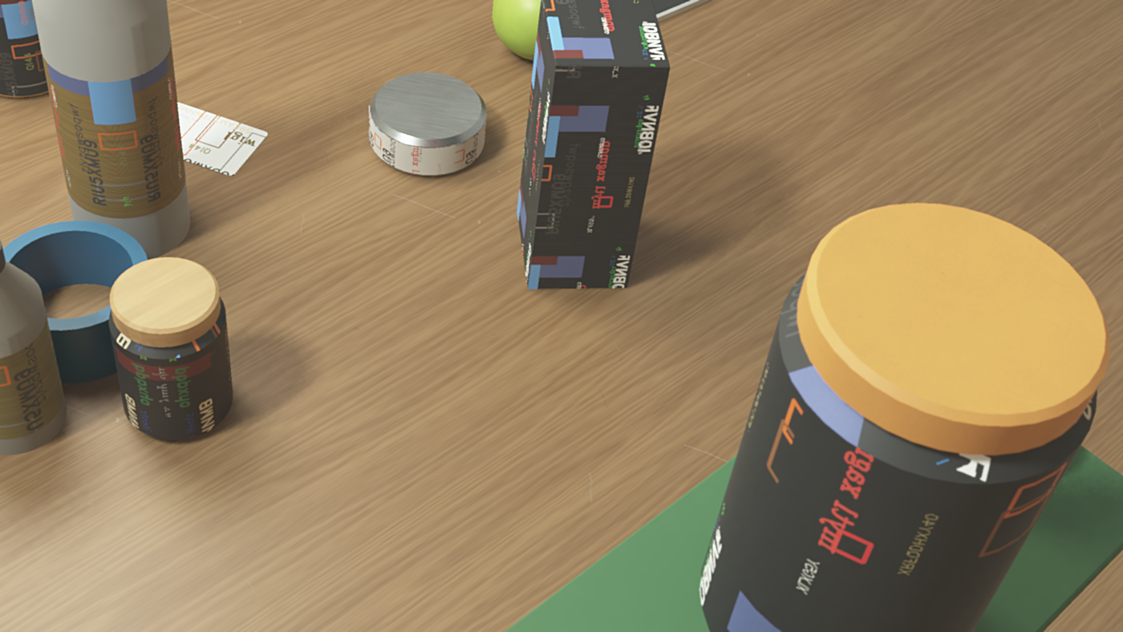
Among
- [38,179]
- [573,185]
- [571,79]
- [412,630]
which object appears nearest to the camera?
[412,630]

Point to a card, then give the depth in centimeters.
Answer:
[216,140], 106.7 centimeters

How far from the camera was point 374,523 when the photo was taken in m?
0.854

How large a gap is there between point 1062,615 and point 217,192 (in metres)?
0.619

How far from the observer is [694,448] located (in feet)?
3.009

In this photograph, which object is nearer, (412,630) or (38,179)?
(412,630)

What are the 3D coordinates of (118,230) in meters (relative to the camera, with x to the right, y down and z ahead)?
(-0.280, -0.054, 0.928)

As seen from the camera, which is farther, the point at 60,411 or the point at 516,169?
the point at 516,169

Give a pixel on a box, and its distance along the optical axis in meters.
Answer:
[589,140], 0.906 meters

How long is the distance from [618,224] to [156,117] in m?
0.299

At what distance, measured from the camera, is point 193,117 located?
1.082 metres

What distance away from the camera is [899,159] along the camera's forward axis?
1.136 m

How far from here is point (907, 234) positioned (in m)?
0.384

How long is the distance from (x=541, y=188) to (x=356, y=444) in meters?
0.198

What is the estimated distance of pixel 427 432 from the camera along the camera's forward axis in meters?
0.904

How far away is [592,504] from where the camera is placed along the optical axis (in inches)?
34.64

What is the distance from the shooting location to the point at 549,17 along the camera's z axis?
0.892 meters

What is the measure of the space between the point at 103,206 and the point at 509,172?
0.292 meters

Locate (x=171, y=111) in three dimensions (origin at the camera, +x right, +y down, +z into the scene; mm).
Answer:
(-244, -128, 919)
